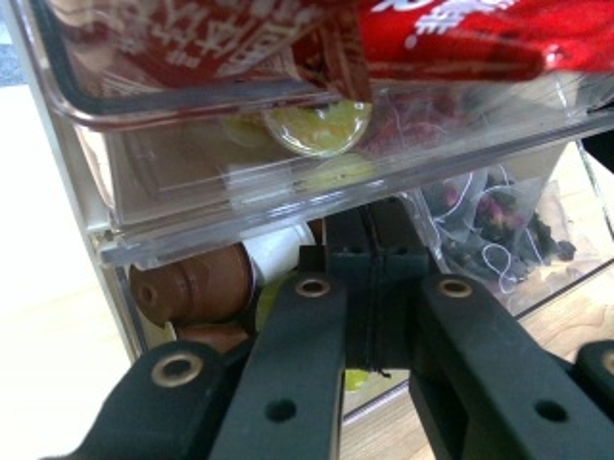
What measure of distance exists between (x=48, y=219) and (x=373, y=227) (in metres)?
0.248

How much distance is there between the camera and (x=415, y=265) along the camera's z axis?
86 millimetres

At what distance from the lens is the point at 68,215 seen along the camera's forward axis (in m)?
0.276

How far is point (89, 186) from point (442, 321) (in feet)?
0.336

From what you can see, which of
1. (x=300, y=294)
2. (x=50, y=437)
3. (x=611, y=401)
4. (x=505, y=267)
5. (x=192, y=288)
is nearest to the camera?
(x=611, y=401)

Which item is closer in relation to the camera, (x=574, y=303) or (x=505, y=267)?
(x=505, y=267)

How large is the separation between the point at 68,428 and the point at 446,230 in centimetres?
22.1

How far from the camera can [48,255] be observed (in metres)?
0.257

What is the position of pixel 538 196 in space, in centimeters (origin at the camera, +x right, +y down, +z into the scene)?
(14.7, -2.1, 25.5)

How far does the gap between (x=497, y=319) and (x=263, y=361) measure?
3.9cm

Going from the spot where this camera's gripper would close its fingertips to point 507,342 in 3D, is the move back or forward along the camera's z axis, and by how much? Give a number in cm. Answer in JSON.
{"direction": "back", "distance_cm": 4.9}

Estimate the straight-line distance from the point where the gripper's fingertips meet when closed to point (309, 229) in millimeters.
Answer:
75

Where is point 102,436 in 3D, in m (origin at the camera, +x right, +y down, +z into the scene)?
(-0.024, 0.025, 0.051)

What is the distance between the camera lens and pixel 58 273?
25.1 centimetres

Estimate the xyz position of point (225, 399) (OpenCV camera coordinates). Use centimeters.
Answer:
(-1.2, 2.5, 6.1)

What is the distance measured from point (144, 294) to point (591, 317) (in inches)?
12.37

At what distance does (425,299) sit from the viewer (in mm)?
75

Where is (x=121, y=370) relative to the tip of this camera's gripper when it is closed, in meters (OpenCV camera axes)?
(-0.114, 0.072, 0.114)

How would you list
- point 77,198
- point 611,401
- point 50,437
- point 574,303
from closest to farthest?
point 611,401 → point 77,198 → point 50,437 → point 574,303

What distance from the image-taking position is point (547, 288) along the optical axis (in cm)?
22.3

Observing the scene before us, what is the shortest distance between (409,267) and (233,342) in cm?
9.4

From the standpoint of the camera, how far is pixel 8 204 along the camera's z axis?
0.896 feet

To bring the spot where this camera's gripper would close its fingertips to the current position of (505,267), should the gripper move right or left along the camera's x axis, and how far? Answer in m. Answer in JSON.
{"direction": "right", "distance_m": 0.100}

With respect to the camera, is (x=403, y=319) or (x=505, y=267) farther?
(x=505, y=267)

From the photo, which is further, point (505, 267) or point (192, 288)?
point (505, 267)

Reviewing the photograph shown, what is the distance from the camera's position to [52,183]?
28.9 centimetres

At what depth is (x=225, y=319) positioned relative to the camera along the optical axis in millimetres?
176
